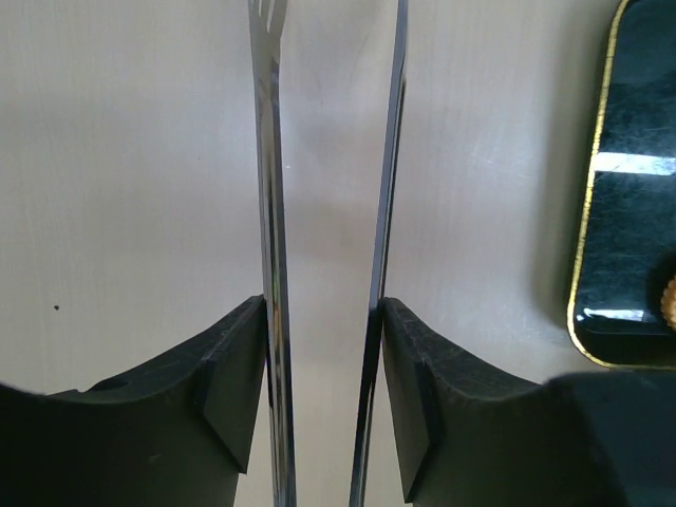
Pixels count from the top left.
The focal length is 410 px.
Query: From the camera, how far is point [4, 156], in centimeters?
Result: Close to 21 centimeters.
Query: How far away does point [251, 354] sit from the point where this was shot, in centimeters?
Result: The camera is 12 centimeters from point [251, 354].
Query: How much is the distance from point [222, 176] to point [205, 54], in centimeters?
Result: Straight line: 6 centimeters.
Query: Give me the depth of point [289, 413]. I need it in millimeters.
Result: Roughly 242 millimeters.
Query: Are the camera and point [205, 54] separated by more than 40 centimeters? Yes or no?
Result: no
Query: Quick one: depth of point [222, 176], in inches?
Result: The depth is 8 inches.
